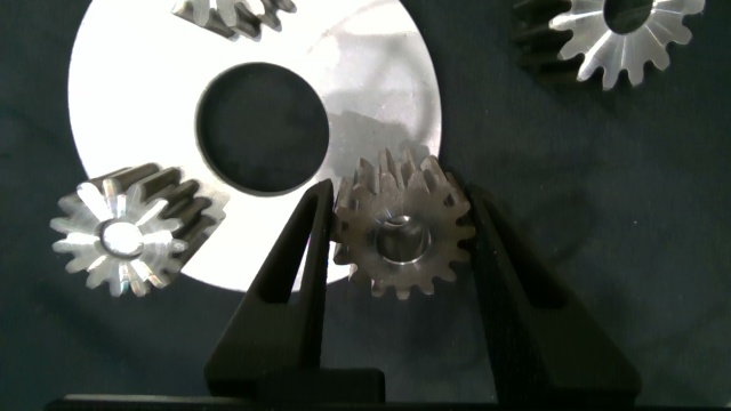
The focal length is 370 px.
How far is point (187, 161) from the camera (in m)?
0.142
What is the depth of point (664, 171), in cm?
16.8
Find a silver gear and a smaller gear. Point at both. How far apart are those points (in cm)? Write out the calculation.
Silver gear: at (402, 204), depth ≈ 10.5 cm
Smaller gear: at (135, 226), depth ≈ 12.0 cm
Gap in the image plane ≈ 8.6 cm
Depth gap = 12.0 - 10.5 = 1.5 cm
Straight-line distance = sqrt(gap in the image plane^2 + depth gap^2) = sqrt(8.6^2 + 1.5^2) = 8.7 cm
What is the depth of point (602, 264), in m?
0.181
